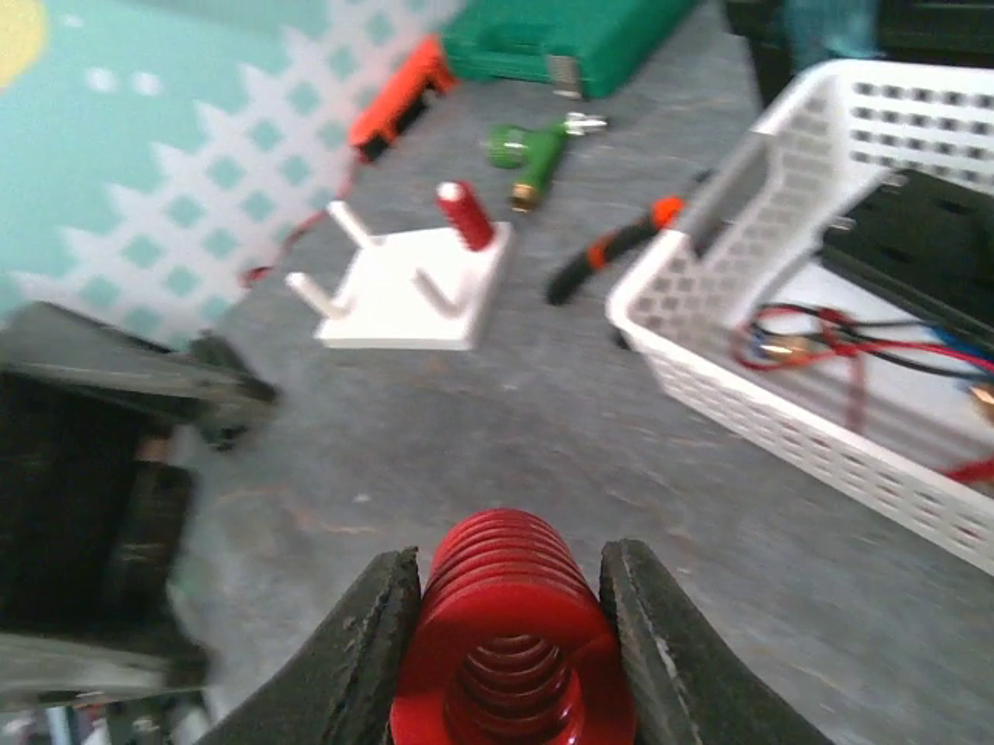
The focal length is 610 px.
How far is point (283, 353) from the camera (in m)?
0.564
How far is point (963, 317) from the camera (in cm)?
28.5
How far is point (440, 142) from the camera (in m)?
0.644
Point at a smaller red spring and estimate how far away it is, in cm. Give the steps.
Pixel: (457, 200)
Edges: (446, 182), (485, 248)
Size in the image = sqrt((485 - 446)**2 + (248 - 182)**2) = 77 px
True size ~ 6.0 cm
Distance = focal length * true size / size in the image = 610 * 6.0 / 77 = 47.5 cm
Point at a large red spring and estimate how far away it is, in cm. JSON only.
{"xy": [513, 663], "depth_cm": 9.4}
